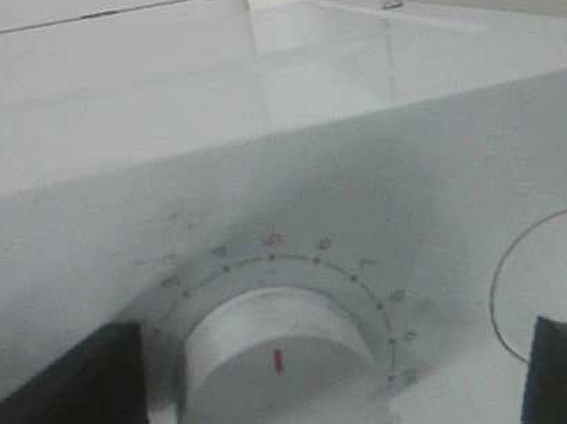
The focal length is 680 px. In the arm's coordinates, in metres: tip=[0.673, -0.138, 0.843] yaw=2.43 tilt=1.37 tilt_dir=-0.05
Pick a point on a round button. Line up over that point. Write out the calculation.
Round button: at (286, 408)
Going straight down, the gripper lands at: (332, 373)
Offset right in the picture ≈ 0.004 m
Offset up in the picture ≈ 0.003 m
Picture right, in the arm's axes = (cos(yaw), sin(yaw)) = (cos(2.43), sin(2.43)) = (-0.757, 0.653)
Picture up, in the arm's axes = (-sin(yaw), cos(yaw)) = (-0.653, -0.757)
Move = offset right * picture right + offset up * picture up = 0.004 * (-0.757, 0.653) + 0.003 * (-0.653, -0.757) = (-0.005, 0.000) m
New position = tip + move = (0.673, -0.138) + (-0.005, 0.000) = (0.668, -0.138) m
Distance to move = sqrt((-0.005)^2 + 0.000^2) = 0.005 m
Lined up before the move (within 0.02 m)? 0.005 < 0.02, so yes
